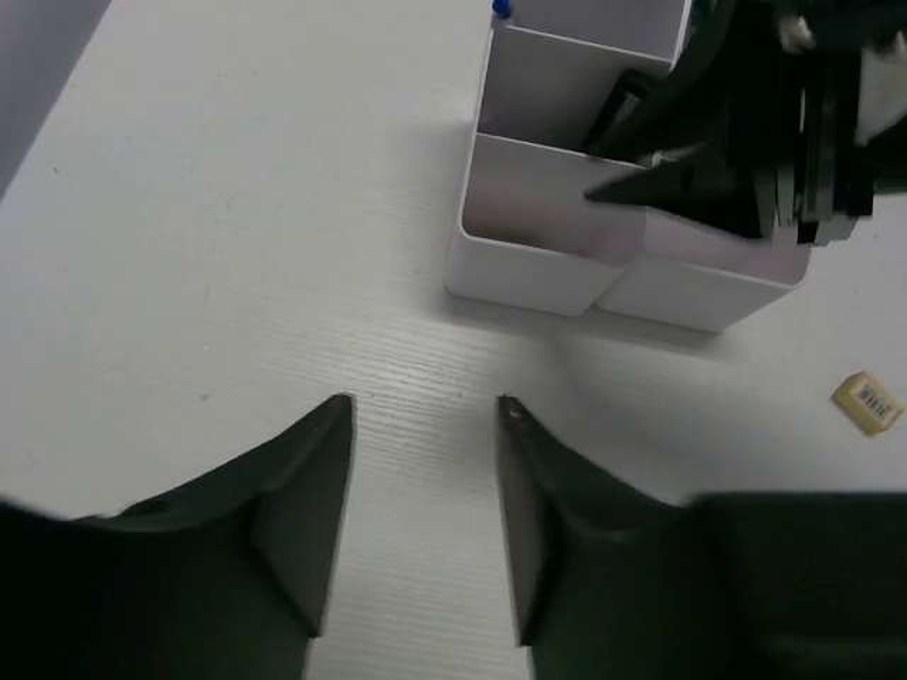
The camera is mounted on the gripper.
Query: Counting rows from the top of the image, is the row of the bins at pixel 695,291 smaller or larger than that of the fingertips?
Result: smaller
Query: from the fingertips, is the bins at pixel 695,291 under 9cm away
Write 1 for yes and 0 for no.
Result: 0
